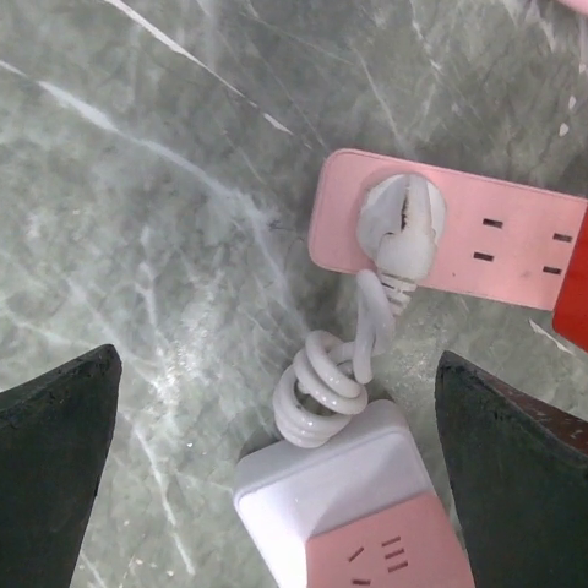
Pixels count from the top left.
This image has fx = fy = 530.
1. quick check: the pink socket strip at column 515, row 223 left or right of the tool tip
right
2. How far forward along the gripper's axis does the pink socket strip at column 515, row 223 sit relative to the gripper's fingertips (mm)? Digits only.
65
